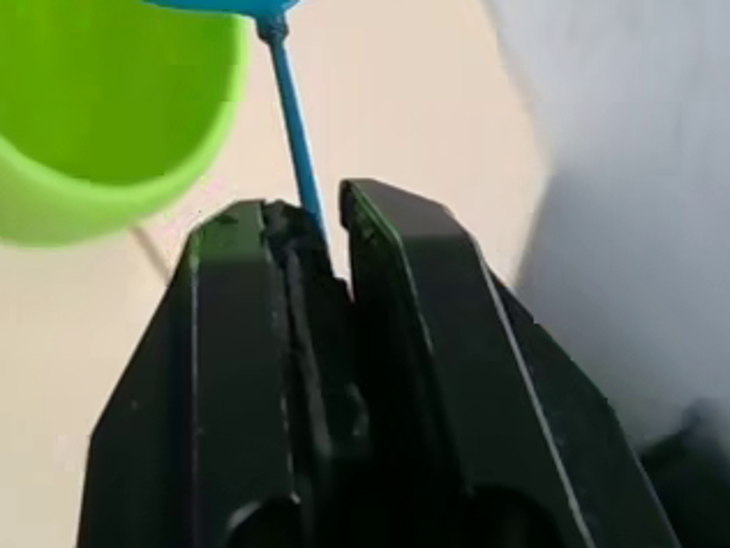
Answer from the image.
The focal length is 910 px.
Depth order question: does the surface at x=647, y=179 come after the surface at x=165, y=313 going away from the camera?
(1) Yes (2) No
(1) Yes
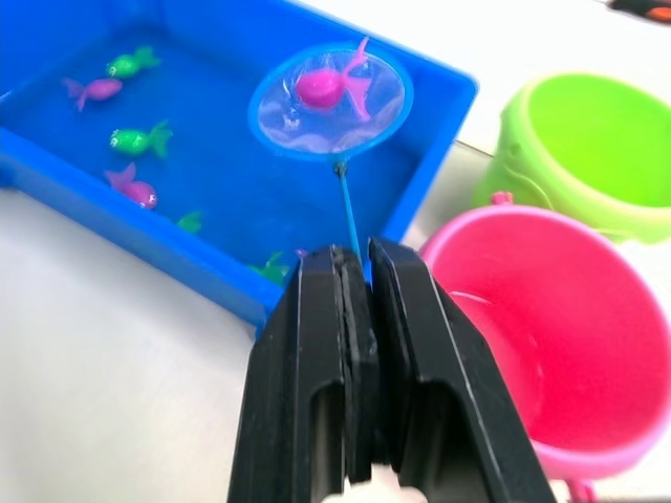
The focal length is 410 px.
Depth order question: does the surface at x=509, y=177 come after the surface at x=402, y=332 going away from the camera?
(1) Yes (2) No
(1) Yes
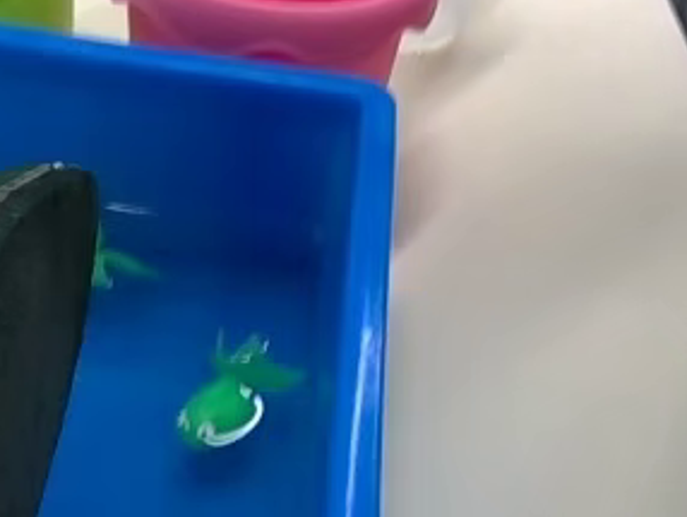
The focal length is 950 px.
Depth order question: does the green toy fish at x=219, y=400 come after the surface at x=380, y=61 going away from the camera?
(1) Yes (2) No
(2) No
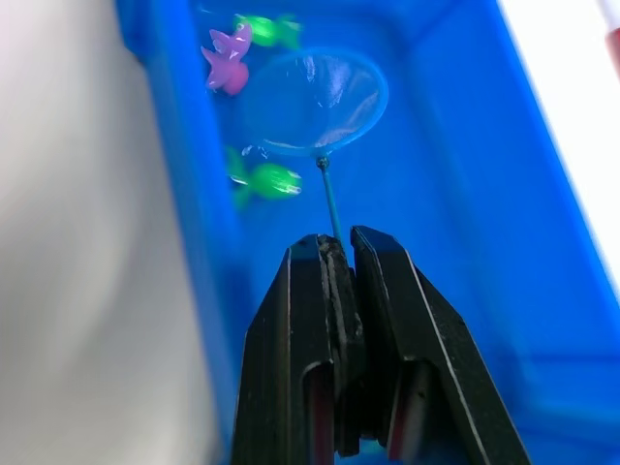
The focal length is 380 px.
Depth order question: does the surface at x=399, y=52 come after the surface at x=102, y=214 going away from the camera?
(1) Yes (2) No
(1) Yes
